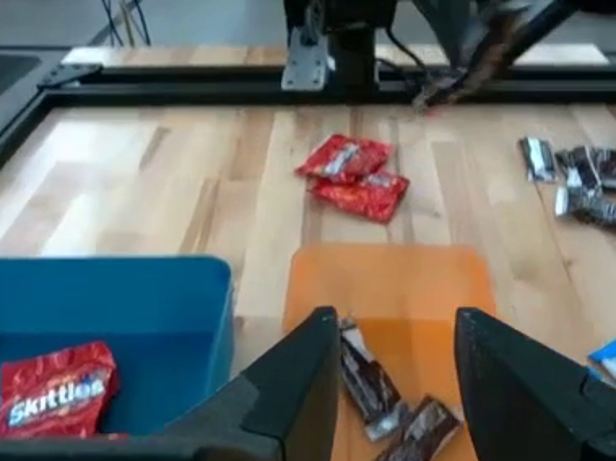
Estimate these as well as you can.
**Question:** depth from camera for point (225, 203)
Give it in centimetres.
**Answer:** 50.3 cm

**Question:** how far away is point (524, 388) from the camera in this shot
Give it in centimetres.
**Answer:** 7.0 cm

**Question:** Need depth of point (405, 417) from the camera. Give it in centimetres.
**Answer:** 31.5 cm

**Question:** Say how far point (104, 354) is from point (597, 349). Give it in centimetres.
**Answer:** 33.8 cm

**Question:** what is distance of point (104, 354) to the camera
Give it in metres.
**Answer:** 0.360 m

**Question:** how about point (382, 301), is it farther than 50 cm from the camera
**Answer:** Nope

